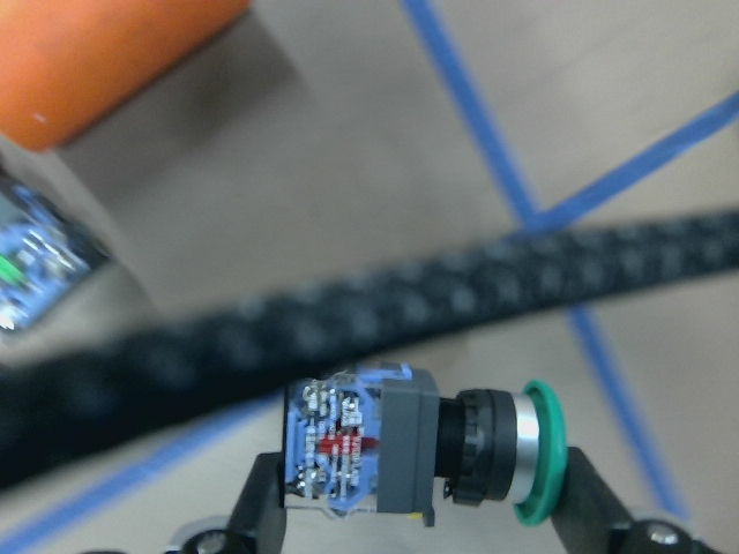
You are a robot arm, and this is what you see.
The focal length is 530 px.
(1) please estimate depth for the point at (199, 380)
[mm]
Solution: About 185 millimeters
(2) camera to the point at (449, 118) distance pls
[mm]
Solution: About 212 millimeters
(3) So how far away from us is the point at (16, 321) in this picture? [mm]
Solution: About 186 millimeters
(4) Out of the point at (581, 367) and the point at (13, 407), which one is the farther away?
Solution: The point at (581, 367)
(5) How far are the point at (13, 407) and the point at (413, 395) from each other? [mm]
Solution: About 122 millimeters
